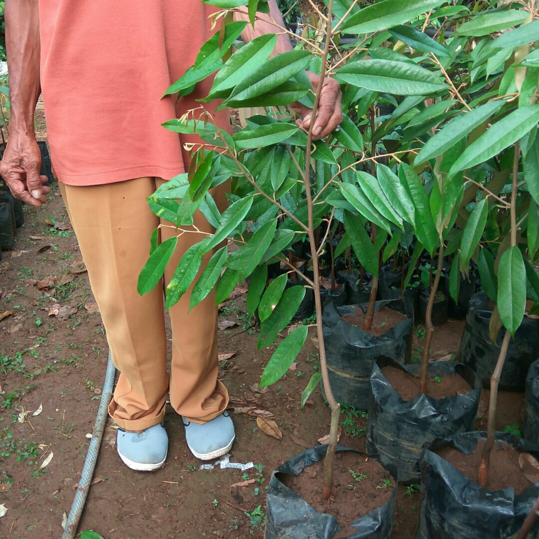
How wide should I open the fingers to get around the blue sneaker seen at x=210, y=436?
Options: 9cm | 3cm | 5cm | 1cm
9cm

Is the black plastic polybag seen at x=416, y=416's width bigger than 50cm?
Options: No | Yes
No

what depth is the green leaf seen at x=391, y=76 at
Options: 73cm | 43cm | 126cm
126cm

